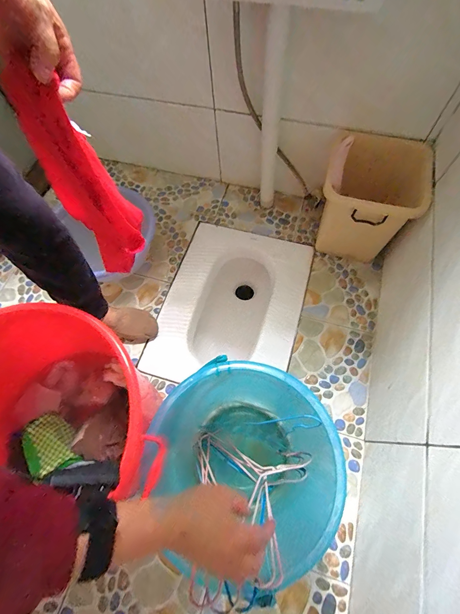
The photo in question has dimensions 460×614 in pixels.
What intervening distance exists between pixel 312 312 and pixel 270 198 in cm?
44.9

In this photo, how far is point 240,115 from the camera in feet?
2.79

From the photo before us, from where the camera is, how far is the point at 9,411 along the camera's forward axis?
0.63 meters

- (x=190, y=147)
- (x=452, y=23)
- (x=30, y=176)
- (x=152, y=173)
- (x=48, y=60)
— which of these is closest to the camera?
(x=48, y=60)

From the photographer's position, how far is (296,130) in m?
0.85

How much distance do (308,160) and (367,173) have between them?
0.17m

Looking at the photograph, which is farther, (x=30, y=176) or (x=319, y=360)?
(x=319, y=360)

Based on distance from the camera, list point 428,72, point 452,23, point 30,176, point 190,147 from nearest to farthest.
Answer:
point 30,176 < point 452,23 < point 428,72 < point 190,147

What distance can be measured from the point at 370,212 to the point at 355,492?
2.270 feet

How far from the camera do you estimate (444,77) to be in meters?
0.74

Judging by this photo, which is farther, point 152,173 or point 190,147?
point 152,173

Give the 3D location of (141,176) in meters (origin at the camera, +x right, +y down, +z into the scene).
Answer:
(-0.361, -0.531, 1.180)

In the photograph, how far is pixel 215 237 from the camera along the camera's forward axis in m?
1.04

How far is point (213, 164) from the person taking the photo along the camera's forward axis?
105.6cm

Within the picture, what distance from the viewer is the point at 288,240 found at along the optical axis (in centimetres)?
101.6

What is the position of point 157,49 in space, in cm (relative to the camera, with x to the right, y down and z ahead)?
(-20.1, -71.7, 81.1)

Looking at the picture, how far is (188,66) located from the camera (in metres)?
0.81

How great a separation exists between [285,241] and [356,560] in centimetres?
87.6

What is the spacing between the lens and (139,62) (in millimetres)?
859

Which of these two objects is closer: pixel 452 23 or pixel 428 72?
pixel 452 23

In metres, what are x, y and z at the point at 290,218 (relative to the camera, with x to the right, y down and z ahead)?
(0.215, -0.312, 1.030)

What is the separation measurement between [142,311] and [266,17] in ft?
2.53

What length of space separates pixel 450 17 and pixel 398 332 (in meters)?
0.72
